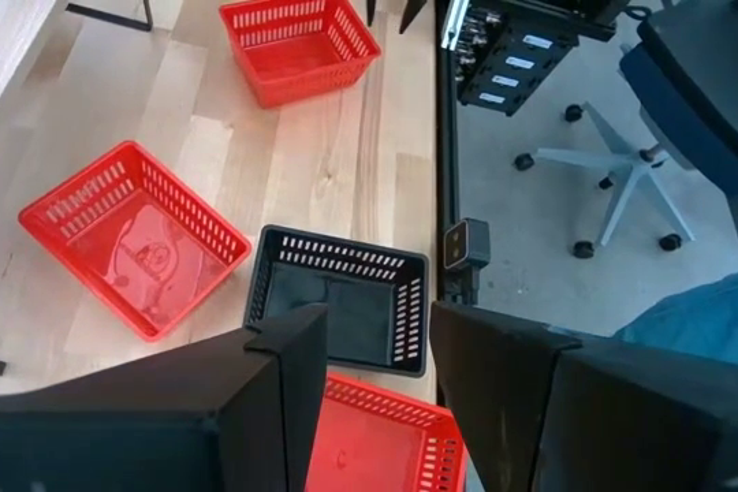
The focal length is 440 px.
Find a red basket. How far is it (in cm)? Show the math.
Position in the image: (305, 45)
Edges: (235, 59), (363, 25)
Span in pixels = √((363 - 235)² + (59 - 25)²) = 132 px
Real span ≈ 15.7 cm
Distance from the camera = focal length × real span / span in pixels = 440 × 15.7 / 132 = 52.3 cm
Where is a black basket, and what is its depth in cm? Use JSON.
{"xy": [362, 278], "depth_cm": 46.0}
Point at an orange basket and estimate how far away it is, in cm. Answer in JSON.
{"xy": [390, 444], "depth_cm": 40.2}
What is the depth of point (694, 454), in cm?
4.1
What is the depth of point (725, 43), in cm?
142.5
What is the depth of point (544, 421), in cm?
6.4
